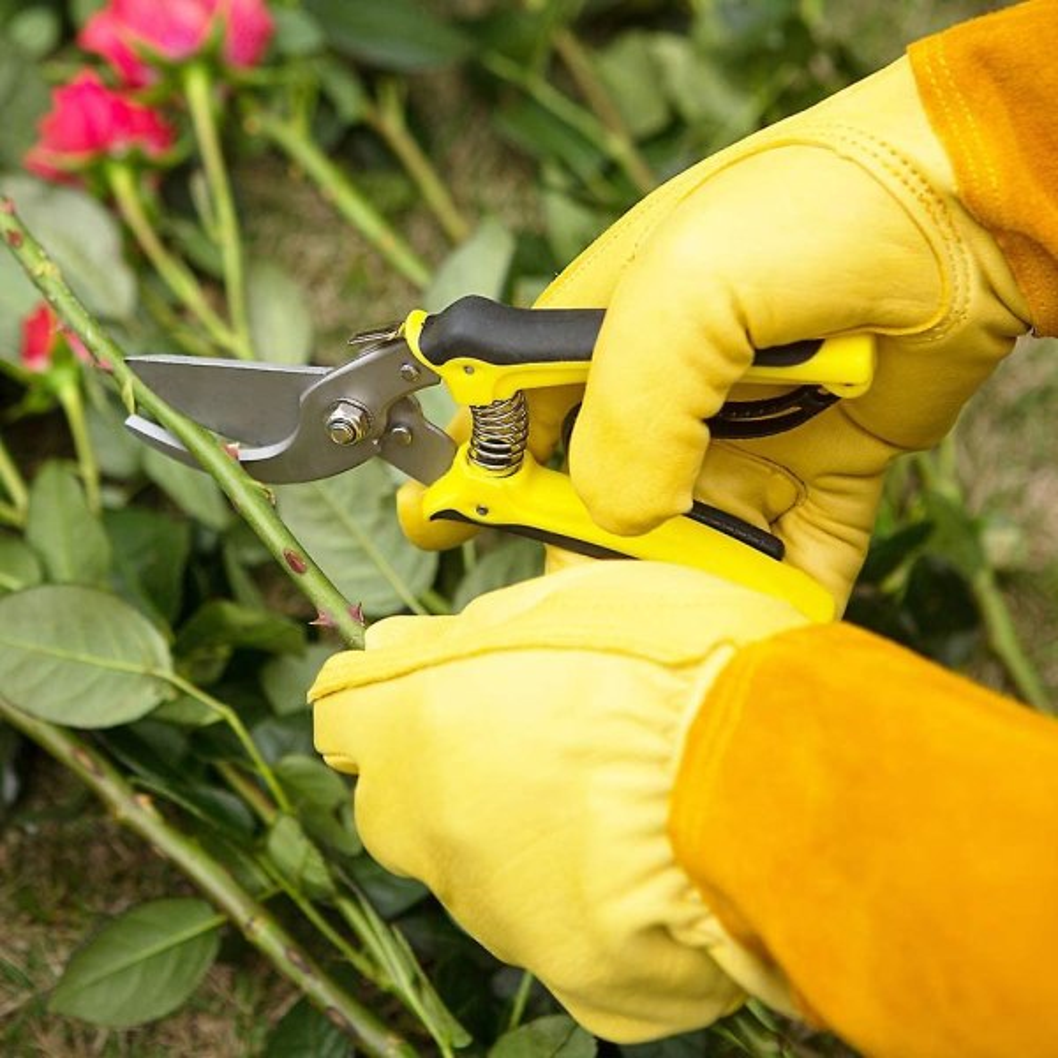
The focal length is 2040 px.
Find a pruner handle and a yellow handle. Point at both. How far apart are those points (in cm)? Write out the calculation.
Pruner handle: at (568, 346), depth ≈ 54.0 cm
Yellow handle: at (572, 522), depth ≈ 58.1 cm
Difference in the image plane ≈ 4.7 cm
Depth difference = 58.1 − 54.0 = 4.1 cm
Total distance = √(difference in the image plane² + depth difference²) = √(4.7² + 4.1²) = 6.2 cm
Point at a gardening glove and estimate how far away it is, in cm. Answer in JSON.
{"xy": [776, 286], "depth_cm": 51.3}
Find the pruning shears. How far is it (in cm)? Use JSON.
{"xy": [496, 445], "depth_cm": 57.2}
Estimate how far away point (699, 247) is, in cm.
51.2
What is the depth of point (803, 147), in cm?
52.8
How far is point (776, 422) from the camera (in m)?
0.572
